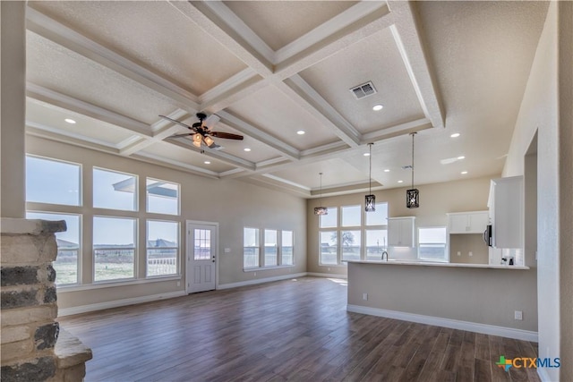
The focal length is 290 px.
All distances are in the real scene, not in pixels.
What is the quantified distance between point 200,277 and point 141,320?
281 cm

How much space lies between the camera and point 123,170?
642cm

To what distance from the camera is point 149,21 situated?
8.79ft

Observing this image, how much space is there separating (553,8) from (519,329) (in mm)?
4105

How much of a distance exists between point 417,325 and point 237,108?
14.9 ft

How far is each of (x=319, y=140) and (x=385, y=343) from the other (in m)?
3.62

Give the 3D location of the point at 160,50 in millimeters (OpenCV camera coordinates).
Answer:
(-1348, -1506, 3078)

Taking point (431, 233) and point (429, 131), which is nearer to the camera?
point (429, 131)

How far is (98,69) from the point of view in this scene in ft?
10.7

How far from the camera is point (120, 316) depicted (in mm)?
5262

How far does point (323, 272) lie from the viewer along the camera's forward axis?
36.9 ft

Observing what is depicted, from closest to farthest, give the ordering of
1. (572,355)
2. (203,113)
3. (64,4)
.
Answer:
1. (572,355)
2. (64,4)
3. (203,113)

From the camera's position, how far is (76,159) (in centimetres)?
570

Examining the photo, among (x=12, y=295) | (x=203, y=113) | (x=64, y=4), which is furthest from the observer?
(x=203, y=113)

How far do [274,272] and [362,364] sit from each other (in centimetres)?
699

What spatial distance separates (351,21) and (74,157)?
575cm

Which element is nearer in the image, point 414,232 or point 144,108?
point 144,108

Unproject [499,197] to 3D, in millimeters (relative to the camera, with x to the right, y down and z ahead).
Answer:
(3045, 90, 4113)

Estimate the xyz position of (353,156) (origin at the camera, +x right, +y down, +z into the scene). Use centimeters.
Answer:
(146, -77, 630)

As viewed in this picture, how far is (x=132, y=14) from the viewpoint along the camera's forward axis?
2.59 metres

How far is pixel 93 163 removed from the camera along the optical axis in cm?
594

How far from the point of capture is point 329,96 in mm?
3955
